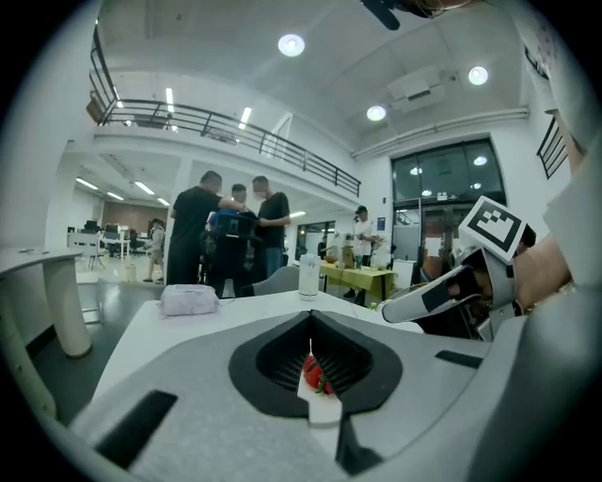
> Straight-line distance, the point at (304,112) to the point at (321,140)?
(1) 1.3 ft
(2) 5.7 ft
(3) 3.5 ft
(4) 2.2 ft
3
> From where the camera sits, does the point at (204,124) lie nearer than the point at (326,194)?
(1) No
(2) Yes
2
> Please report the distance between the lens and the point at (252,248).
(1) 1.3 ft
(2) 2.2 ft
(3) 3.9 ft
3
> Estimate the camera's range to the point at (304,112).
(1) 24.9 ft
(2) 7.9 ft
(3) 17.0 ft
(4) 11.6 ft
4
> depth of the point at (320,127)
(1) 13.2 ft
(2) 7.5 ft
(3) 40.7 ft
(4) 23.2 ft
1
